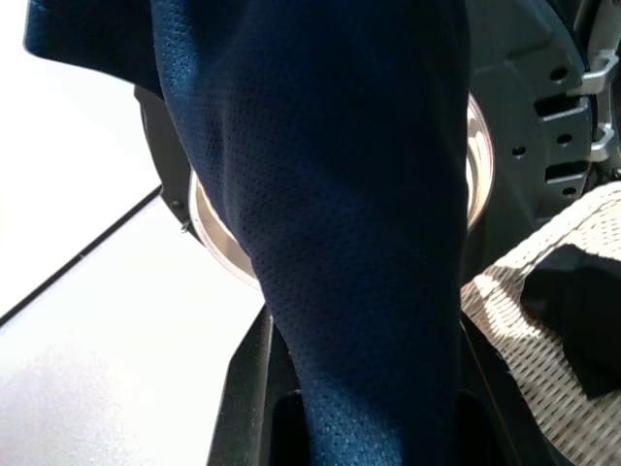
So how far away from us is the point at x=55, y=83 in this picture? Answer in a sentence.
The point at x=55, y=83 lies at roughly 143.7 centimetres from the camera.
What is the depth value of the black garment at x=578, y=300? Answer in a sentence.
The black garment at x=578, y=300 lies at roughly 27.0 centimetres from the camera.
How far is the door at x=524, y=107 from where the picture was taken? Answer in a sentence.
From where the picture was taken, the door at x=524, y=107 is about 28.7 centimetres away.
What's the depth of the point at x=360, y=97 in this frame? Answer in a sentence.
Seen from the camera, the point at x=360, y=97 lies at a depth of 6.1 centimetres.
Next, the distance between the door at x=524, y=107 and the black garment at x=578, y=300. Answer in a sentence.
The actual distance between the door at x=524, y=107 and the black garment at x=578, y=300 is close to 14.9 centimetres.
